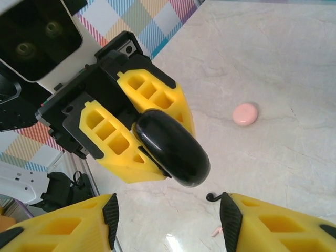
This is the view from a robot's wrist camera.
* **the small round pink puck seen at [245, 113] camera distance (cm):** 41.6
* **width across the small round pink puck seen at [245, 113] (cm):** 4.9
